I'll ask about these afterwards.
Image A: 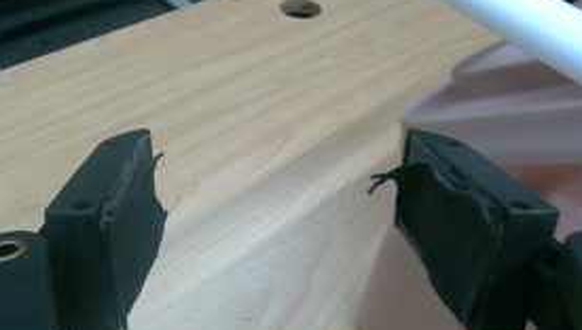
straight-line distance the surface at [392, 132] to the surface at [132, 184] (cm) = 34.8
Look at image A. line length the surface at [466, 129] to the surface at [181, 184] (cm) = 23.0
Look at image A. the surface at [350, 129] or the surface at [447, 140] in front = surface at [447, 140]
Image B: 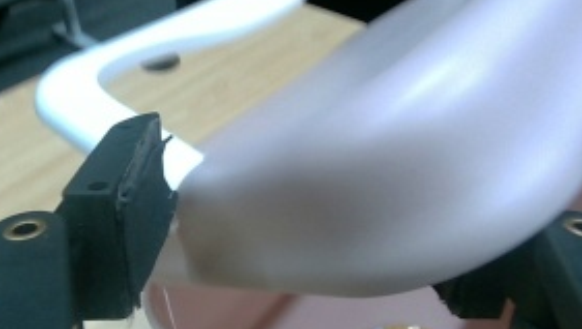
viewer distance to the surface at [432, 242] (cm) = 7.5
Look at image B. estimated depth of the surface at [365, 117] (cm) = 7.1
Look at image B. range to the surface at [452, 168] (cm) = 7.2
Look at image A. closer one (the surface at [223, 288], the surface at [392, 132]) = surface at [223, 288]
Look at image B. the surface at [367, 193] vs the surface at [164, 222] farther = surface at [164, 222]
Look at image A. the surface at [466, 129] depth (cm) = 17.3
